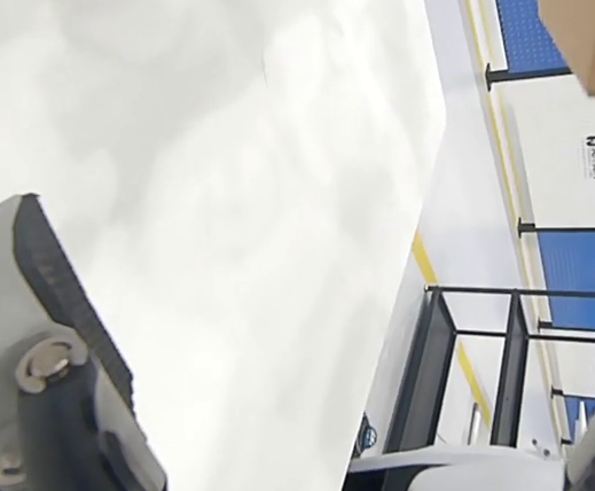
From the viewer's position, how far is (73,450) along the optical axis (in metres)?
0.072

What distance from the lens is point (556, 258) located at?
3749 millimetres

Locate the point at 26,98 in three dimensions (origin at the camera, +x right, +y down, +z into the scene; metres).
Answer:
(-0.097, -0.053, 0.204)

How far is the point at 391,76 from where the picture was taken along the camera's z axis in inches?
20.84

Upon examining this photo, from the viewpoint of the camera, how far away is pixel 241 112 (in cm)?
31.6

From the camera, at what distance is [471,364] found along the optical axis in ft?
9.504

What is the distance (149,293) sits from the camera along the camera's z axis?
0.261 m

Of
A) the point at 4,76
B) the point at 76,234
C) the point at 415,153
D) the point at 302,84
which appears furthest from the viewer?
the point at 415,153

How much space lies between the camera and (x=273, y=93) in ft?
1.131

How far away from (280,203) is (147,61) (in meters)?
0.131

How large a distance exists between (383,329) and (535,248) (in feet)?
11.954

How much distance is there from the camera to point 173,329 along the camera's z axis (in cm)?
27.5

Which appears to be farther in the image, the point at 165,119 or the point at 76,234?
the point at 165,119

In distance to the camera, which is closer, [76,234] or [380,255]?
[76,234]

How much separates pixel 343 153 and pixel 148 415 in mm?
254

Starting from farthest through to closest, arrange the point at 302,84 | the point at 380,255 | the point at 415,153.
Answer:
the point at 415,153
the point at 380,255
the point at 302,84

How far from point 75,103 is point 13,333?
159mm

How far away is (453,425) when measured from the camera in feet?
8.725

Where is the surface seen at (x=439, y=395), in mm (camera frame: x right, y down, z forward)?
(596, 630, 2294)

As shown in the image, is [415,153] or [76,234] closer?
[76,234]

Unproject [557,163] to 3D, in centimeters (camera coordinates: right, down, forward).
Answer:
(173.1, -54.2, 346.5)

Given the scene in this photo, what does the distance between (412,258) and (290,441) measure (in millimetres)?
1910
